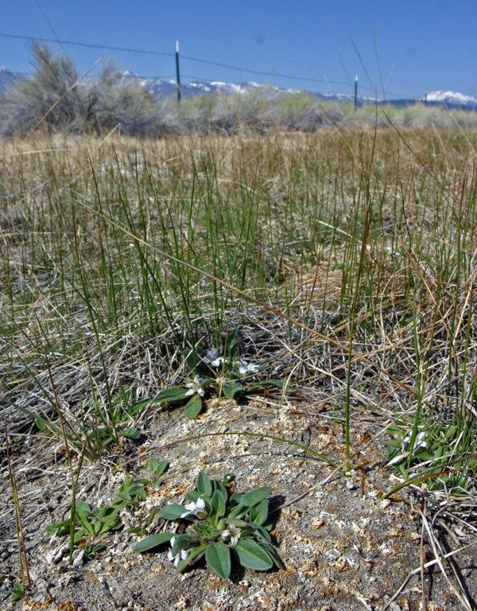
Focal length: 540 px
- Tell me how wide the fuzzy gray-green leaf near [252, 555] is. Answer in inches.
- 0.6 in
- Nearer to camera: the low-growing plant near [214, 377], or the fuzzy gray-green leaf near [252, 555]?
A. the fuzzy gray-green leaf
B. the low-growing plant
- A.
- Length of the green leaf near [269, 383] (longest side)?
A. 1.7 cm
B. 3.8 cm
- B.
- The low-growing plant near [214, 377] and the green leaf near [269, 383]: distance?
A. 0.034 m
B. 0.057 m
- B.
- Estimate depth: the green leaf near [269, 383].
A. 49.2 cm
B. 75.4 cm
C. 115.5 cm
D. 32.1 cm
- A.
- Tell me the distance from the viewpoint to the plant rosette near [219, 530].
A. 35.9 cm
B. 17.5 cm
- A.
